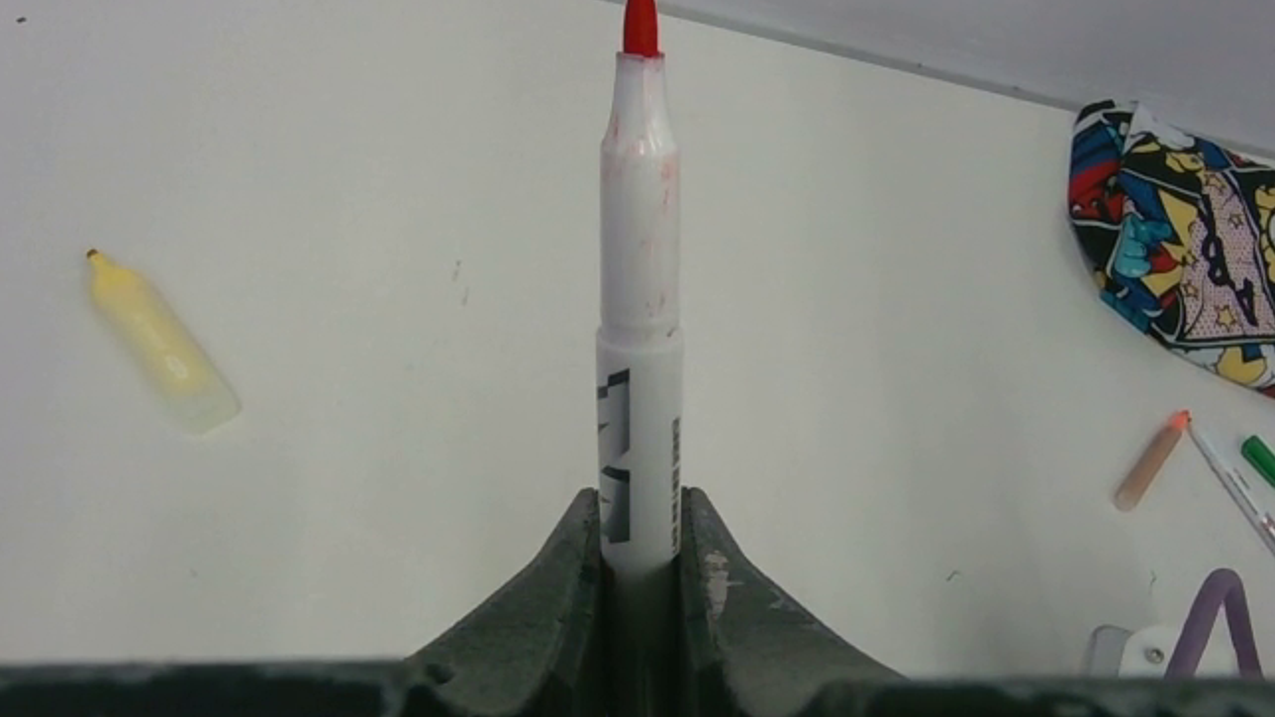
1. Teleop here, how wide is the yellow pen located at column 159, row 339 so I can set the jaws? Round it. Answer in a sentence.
The width of the yellow pen located at column 159, row 339 is 3cm.
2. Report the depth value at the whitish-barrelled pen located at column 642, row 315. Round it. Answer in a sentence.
The estimated depth of the whitish-barrelled pen located at column 642, row 315 from the camera is 9cm.
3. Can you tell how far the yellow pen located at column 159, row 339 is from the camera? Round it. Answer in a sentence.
From where the picture was taken, the yellow pen located at column 159, row 339 is about 38cm away.
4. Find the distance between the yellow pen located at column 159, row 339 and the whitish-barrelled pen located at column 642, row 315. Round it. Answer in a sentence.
The yellow pen located at column 159, row 339 and the whitish-barrelled pen located at column 642, row 315 are 36cm apart.
